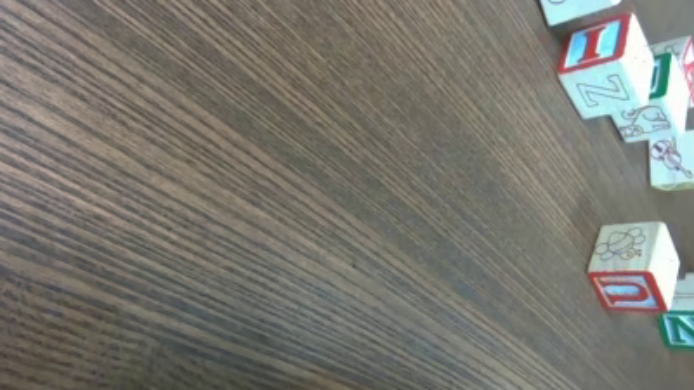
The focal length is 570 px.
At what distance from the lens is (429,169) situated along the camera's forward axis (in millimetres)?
181

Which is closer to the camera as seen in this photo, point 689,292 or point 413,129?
point 413,129

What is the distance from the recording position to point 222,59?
0.434 ft

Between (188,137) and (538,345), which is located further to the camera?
(538,345)

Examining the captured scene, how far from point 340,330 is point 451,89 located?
9.4 cm

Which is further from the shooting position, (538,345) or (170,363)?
(538,345)

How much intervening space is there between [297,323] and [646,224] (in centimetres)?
18.8

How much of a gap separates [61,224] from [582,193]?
0.735 feet

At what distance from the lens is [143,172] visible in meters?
0.116

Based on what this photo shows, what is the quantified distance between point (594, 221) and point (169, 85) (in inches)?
8.47

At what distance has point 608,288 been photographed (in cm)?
25.3

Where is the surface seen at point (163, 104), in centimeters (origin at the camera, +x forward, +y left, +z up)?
(12.1, 3.8, 1.9)

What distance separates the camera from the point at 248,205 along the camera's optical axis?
13.3 centimetres

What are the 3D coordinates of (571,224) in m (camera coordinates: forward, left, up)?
(0.248, -0.101, -0.013)

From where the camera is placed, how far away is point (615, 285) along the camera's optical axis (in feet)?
0.816

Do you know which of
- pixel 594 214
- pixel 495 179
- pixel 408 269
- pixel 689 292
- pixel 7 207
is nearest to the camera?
pixel 7 207

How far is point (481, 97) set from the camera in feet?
0.675

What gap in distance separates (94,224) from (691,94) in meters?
0.299

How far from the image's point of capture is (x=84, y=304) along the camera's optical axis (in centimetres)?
10.6

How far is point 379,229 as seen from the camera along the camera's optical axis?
0.162 m

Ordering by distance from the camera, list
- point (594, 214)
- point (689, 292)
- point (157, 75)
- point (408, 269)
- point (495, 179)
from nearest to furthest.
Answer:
point (157, 75)
point (408, 269)
point (495, 179)
point (594, 214)
point (689, 292)

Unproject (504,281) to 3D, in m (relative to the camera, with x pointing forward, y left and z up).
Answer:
(0.205, -0.058, -0.032)
